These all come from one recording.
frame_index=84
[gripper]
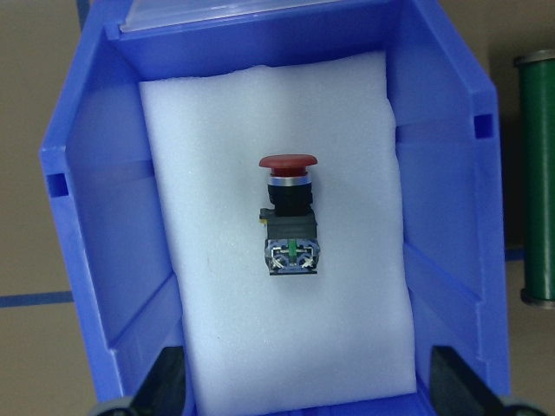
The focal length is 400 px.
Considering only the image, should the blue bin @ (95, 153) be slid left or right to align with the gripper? right
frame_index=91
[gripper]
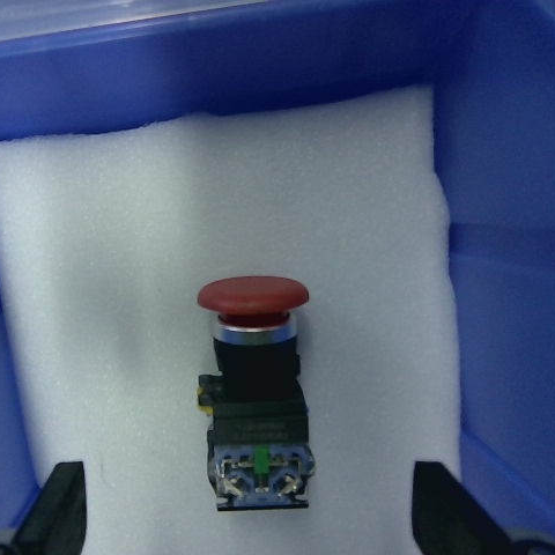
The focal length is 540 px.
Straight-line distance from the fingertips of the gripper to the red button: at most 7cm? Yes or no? yes
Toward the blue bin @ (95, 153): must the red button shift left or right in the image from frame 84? left
